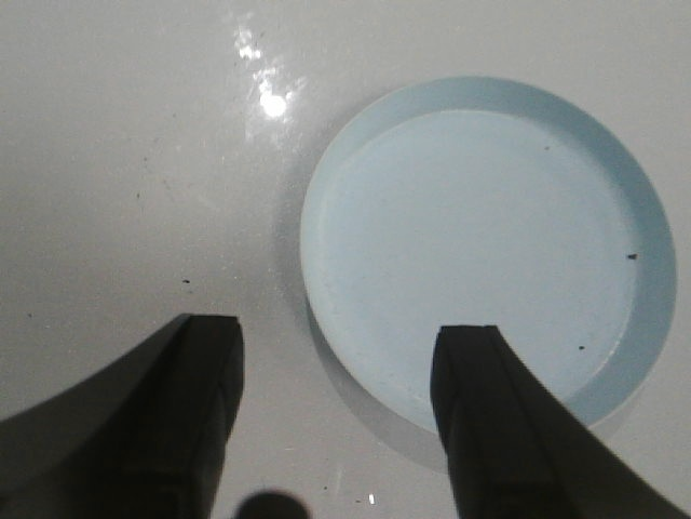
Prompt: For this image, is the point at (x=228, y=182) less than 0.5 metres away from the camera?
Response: Yep.

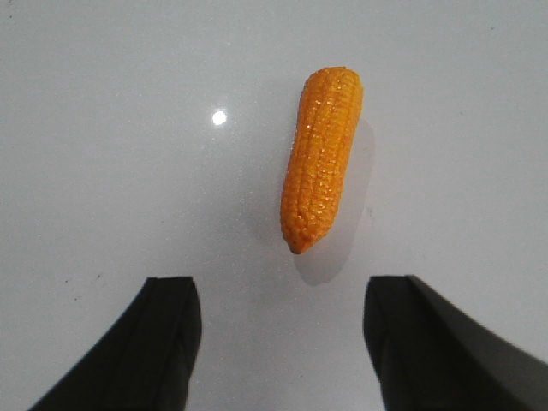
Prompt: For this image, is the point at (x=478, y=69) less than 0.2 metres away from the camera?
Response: Nope.

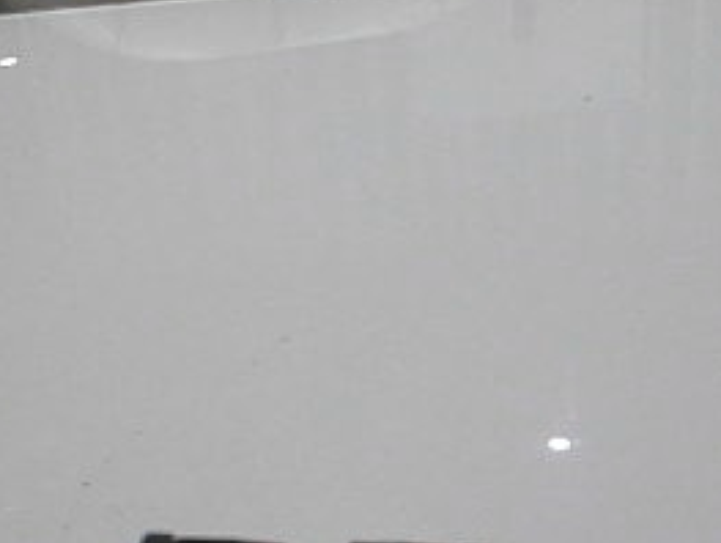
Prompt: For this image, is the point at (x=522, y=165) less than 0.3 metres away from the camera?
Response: Nope.

